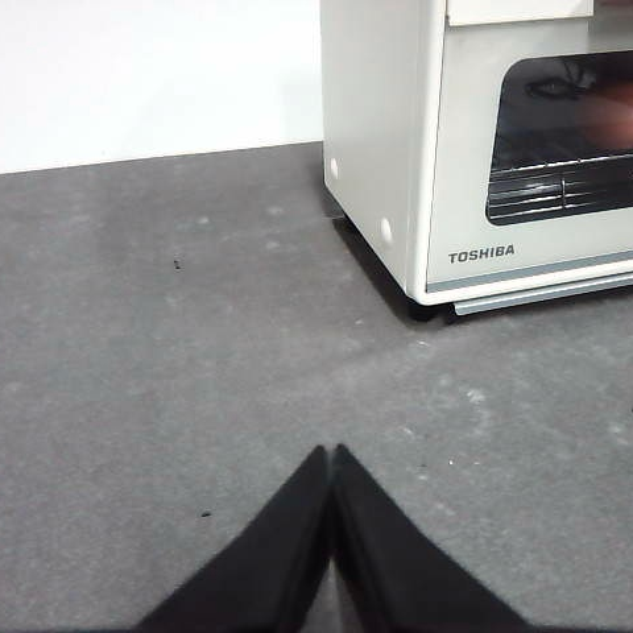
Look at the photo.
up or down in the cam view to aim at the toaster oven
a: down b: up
b
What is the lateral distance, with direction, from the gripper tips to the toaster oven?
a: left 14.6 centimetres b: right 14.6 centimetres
b
